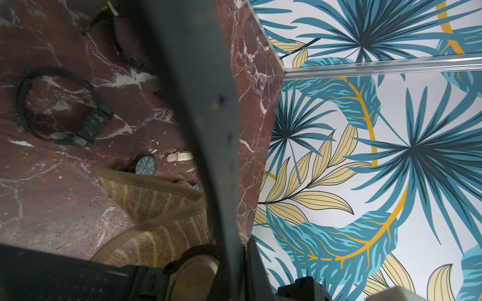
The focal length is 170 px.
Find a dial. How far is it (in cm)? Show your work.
Position in the image: (146, 165)
Edge pixels: (135, 164), (156, 166)
Apparent size = √((156 − 135)² + (166 − 164)²) = 21 px
Real size ≈ 3.3 cm
Distance from the camera = focal length × real size / apparent size = 170 × 3.3 / 21 = 26.7 cm
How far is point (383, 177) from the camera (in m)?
0.566
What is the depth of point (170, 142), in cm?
32.1
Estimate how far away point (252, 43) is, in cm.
49.2
